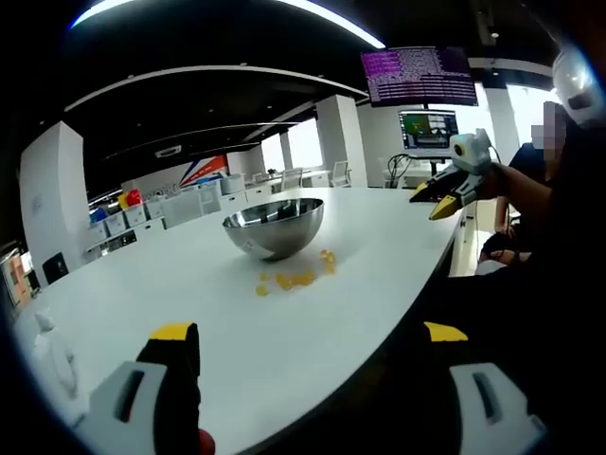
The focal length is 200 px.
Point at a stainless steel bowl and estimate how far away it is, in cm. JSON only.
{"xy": [272, 231], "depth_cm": 30.2}
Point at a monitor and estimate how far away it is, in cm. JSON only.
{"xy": [428, 130], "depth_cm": 82.4}
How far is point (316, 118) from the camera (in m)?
4.96
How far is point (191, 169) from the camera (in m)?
5.96
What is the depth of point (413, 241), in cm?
35.7
